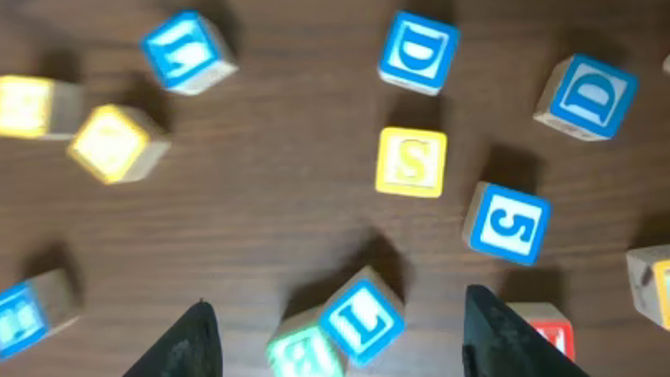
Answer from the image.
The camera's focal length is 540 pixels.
The true width of the yellow-faced cube @ (x=409, y=171) is 0.030 m.
From the look of it, the green-edged cube @ (x=306, y=361) is 0.254 m from the camera.
